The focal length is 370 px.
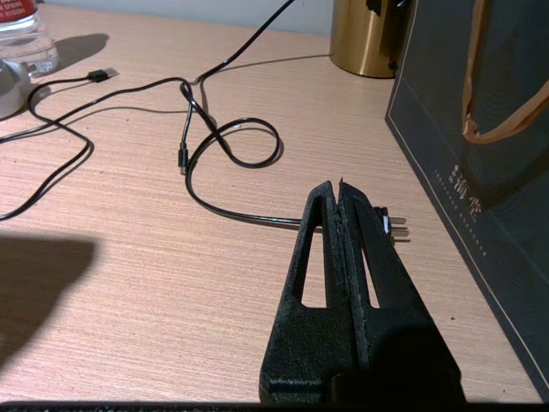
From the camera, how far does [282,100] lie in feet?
1.418

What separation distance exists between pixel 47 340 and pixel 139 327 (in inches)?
2.12

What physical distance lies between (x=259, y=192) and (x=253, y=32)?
0.341 meters

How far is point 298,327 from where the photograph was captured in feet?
0.250

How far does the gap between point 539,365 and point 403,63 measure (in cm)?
26.3

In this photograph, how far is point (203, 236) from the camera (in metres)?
0.293

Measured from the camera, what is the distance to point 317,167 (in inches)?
13.88

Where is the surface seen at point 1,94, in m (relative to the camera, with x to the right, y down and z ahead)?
(-0.262, -0.108, 0.381)

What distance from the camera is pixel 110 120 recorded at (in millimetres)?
397

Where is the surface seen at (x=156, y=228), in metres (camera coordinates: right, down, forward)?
(-0.091, 0.017, 0.298)

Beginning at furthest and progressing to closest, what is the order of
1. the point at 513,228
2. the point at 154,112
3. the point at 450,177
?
the point at 154,112
the point at 450,177
the point at 513,228

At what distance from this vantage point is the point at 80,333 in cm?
23.9

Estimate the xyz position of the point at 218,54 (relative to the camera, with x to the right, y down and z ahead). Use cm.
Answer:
(-7.4, -20.3, 50.8)

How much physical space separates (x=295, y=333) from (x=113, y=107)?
40.2 cm

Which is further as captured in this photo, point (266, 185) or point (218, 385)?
point (266, 185)

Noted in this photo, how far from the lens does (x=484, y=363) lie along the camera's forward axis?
0.220 m

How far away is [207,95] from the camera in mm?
435

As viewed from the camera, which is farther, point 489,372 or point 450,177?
point 450,177

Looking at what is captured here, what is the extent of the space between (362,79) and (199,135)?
229mm

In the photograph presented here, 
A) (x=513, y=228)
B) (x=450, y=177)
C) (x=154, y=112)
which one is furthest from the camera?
(x=154, y=112)

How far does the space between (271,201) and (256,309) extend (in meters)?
0.102

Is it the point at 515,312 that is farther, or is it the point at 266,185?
the point at 266,185

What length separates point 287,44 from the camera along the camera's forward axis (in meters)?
0.534
